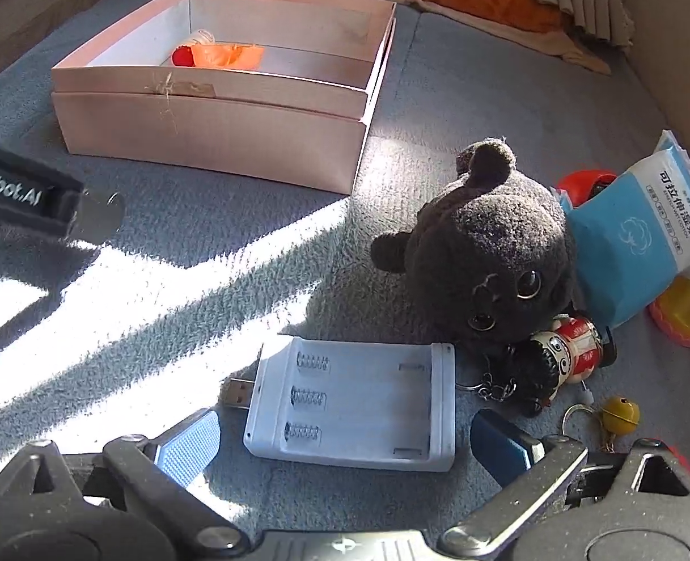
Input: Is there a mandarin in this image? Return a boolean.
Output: false
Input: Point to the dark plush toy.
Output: (491, 253)
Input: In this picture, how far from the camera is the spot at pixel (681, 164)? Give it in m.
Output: 0.176
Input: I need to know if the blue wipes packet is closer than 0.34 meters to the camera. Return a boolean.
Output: true
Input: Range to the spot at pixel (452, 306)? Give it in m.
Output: 0.144
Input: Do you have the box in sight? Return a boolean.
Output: true
